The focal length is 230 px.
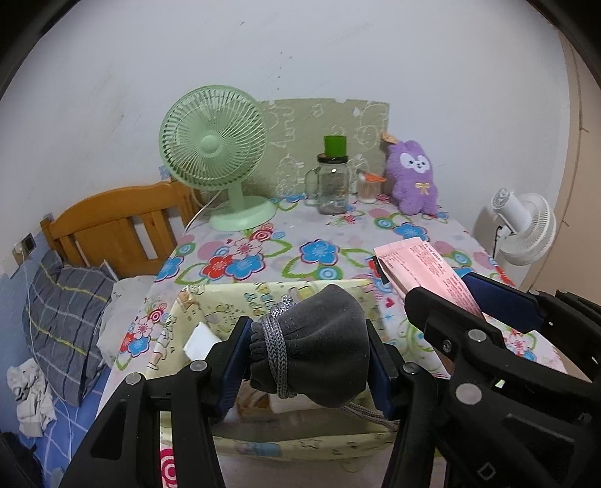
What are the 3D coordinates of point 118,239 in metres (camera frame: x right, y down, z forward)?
(-0.695, -0.088, 0.668)

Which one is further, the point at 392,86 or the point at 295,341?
the point at 392,86

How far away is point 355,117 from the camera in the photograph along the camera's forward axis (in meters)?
0.532

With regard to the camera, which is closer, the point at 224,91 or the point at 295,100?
the point at 224,91

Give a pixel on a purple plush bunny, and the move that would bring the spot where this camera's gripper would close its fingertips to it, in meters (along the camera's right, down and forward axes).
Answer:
(411,178), offset (0.279, -0.251, 0.389)

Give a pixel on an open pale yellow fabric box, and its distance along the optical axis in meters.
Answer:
(225, 304), 0.230 meters

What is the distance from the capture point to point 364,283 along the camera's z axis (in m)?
0.219

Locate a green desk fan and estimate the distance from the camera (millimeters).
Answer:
(222, 165), 388 millimeters

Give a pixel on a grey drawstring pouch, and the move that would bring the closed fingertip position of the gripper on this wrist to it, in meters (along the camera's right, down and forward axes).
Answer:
(319, 345), offset (0.007, 0.000, -0.038)

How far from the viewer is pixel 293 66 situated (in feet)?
1.435

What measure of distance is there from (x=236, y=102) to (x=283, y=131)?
247 mm

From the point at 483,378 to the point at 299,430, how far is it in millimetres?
200

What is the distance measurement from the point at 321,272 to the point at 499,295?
30.6 centimetres

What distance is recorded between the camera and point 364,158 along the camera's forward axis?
60.6 centimetres

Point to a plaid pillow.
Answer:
(63, 315)

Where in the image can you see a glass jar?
(332, 184)

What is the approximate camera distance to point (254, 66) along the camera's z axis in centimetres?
42.9

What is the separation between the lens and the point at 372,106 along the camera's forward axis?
50.9cm

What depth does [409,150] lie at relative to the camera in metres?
0.540

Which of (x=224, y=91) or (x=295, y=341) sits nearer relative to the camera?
(x=295, y=341)

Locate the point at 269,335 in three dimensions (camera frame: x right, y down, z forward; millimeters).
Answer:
(-14, 31, 94)

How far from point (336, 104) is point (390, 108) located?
0.154 meters

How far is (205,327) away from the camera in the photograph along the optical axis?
20.6 centimetres
